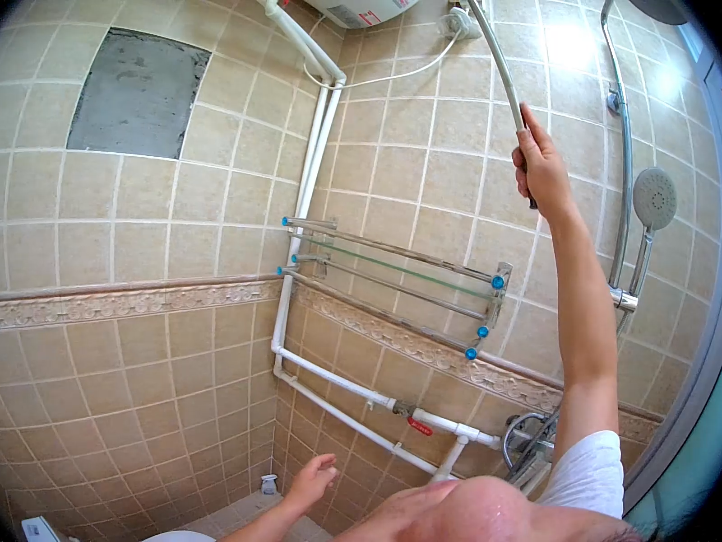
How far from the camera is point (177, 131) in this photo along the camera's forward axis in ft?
1.589

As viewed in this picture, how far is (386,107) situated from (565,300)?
2.231 feet

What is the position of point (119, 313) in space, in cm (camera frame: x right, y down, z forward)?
(-59.3, 10.5, 48.4)

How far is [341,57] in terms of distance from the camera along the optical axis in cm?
74.6

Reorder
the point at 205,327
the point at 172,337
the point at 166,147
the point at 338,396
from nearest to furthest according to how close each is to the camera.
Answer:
the point at 166,147 < the point at 172,337 < the point at 205,327 < the point at 338,396

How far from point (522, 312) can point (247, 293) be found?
761mm

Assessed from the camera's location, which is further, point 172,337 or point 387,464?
point 387,464

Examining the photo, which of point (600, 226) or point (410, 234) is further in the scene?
point (410, 234)

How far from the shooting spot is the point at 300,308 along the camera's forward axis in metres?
0.926

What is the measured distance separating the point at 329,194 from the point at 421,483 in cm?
95.1

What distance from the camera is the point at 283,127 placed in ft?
2.353

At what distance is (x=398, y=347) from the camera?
0.725m

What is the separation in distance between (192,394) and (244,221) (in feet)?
1.884

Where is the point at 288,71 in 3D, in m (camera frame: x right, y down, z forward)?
(-0.205, -0.599, 0.649)

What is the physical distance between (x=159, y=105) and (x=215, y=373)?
80.1 centimetres

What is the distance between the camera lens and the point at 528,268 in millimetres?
536

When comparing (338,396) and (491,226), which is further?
(338,396)

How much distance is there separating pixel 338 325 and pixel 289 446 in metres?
0.646

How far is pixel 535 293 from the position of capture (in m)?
0.528

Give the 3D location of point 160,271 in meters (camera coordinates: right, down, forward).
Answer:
(-0.500, 0.000, 0.560)

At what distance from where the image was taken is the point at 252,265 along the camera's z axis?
30.78 inches

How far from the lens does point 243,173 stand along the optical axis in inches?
26.73

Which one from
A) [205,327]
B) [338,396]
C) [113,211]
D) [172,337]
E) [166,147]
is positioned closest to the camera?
[113,211]
